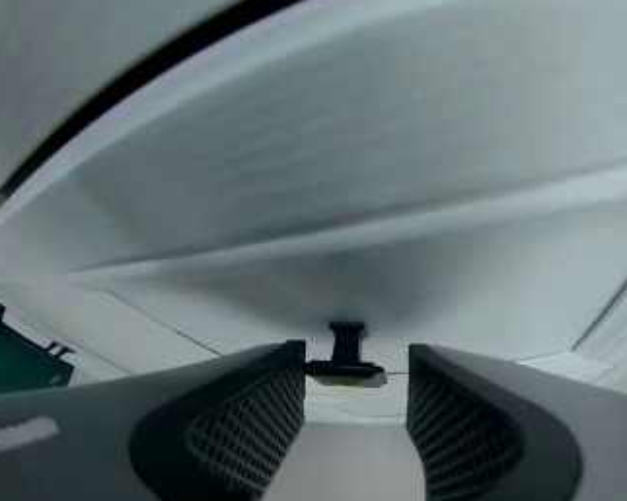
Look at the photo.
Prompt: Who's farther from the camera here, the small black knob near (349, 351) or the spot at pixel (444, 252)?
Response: The farther one is the small black knob near (349, 351).

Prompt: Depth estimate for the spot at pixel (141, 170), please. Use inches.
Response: About 2.9 inches from the camera.

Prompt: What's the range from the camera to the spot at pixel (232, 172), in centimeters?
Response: 6.7 centimeters.

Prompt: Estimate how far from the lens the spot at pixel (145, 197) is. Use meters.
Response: Roughly 0.082 meters.

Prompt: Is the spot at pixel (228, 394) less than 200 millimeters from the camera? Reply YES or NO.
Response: YES

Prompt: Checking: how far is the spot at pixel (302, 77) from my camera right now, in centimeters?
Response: The spot at pixel (302, 77) sits about 4.5 centimeters away.

